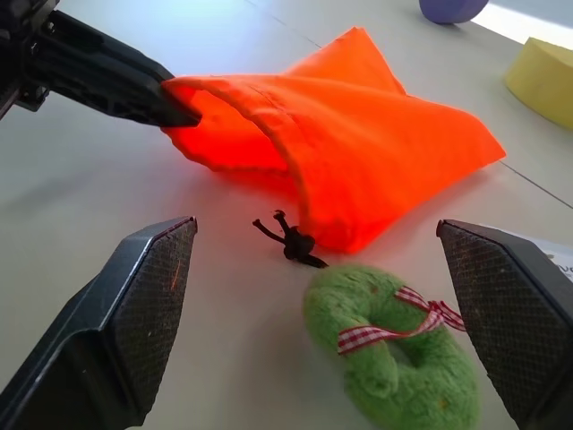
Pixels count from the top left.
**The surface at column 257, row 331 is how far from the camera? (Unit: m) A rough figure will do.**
0.15

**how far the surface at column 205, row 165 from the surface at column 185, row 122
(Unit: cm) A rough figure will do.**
3

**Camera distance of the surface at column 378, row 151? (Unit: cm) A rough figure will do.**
20

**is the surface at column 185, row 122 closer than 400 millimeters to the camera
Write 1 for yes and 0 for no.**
1

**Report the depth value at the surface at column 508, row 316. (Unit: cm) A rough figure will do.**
7

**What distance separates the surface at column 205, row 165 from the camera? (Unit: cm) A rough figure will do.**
20

